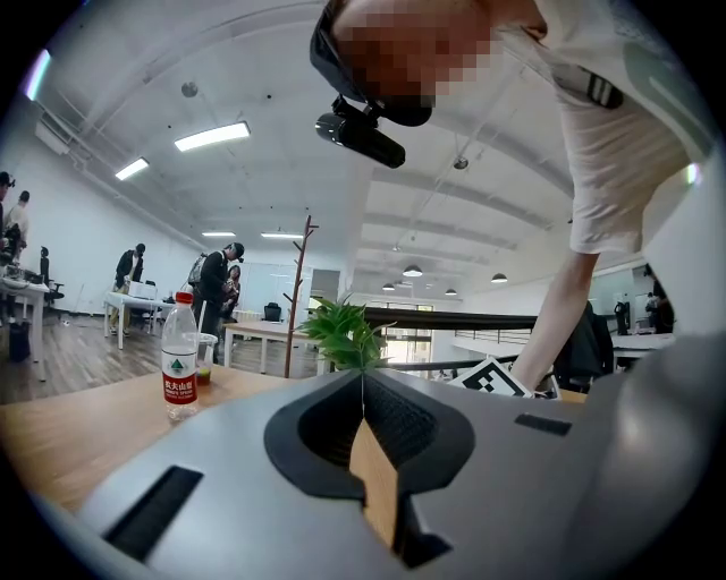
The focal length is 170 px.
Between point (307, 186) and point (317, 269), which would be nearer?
point (307, 186)

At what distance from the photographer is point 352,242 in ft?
9.768

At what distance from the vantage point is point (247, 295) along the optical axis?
5.594m

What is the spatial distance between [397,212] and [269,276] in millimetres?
4891

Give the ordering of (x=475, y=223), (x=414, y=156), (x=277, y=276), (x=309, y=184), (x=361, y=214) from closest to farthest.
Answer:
(x=361, y=214) → (x=414, y=156) → (x=309, y=184) → (x=475, y=223) → (x=277, y=276)

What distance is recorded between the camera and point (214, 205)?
13.897ft

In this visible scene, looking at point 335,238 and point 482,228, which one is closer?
point 482,228

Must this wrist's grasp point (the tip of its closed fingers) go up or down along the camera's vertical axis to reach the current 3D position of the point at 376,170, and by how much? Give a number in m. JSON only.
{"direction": "up", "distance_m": 2.621}

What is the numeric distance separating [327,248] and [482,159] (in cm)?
532.1

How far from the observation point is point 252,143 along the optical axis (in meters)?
2.382

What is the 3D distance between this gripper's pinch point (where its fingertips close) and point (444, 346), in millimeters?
8542

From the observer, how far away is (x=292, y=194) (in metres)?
4.085

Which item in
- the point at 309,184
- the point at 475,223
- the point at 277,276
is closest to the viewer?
the point at 309,184

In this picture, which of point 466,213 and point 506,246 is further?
point 506,246

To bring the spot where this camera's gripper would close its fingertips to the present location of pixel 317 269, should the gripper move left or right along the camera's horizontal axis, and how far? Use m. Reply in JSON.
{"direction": "left", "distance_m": 1.640}

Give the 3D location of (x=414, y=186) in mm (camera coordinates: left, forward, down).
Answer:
(-1169, 3392, -2265)

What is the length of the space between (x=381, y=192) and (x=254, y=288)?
531.3 centimetres

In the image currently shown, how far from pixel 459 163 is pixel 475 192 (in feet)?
7.333

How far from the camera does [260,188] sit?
3.777 m

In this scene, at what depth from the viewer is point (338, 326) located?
0.417 meters

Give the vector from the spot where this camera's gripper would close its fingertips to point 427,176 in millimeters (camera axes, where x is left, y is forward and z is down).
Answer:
(-1423, 3133, -2521)

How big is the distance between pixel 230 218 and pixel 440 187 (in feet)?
22.409

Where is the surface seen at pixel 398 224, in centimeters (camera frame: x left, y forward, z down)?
(-113.2, 503.2, -195.1)

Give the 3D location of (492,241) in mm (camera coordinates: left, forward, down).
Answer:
(-4702, 5174, -1663)

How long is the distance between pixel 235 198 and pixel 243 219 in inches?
49.74

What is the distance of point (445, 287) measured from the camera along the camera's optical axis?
25.403 ft

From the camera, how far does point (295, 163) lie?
3.046 meters
